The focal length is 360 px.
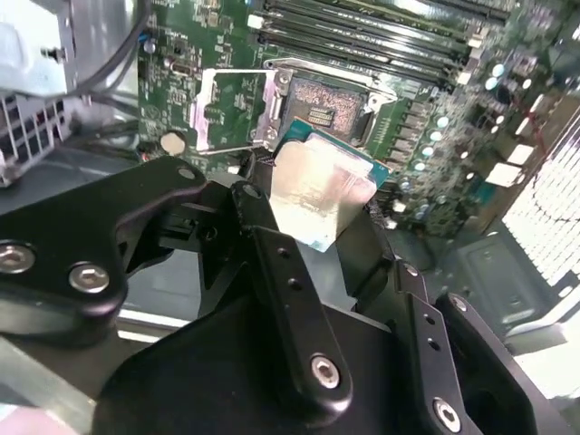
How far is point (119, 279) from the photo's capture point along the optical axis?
0.063 meters

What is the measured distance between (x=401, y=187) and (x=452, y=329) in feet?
0.730

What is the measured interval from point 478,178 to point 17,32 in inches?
13.15

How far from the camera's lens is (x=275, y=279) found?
7.6cm

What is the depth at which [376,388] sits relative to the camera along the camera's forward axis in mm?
73

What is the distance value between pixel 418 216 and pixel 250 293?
0.923ft

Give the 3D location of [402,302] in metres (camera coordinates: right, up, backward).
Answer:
(0.031, -0.023, -0.097)

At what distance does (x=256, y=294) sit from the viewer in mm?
79

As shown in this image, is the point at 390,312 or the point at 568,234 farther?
the point at 568,234

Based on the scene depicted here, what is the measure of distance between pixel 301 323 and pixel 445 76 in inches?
9.90

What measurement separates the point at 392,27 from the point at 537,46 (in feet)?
0.343

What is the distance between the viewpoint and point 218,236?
0.107 metres

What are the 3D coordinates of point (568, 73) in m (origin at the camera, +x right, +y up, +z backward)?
(0.194, 0.098, -0.246)

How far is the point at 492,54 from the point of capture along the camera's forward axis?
0.831 feet

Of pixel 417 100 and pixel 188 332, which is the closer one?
pixel 188 332

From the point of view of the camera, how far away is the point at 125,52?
0.736 ft

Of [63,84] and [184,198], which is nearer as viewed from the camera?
[184,198]

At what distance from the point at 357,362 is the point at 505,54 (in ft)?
0.881

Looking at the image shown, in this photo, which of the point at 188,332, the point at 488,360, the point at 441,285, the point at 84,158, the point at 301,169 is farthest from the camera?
the point at 84,158

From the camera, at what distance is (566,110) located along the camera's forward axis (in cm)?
24.9

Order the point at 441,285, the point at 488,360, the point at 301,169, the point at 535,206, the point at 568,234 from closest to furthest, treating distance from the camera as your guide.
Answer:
the point at 488,360 < the point at 301,169 < the point at 568,234 < the point at 535,206 < the point at 441,285

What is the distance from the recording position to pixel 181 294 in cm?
22.5

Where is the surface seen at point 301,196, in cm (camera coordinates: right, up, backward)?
(0.5, 0.8, -14.7)
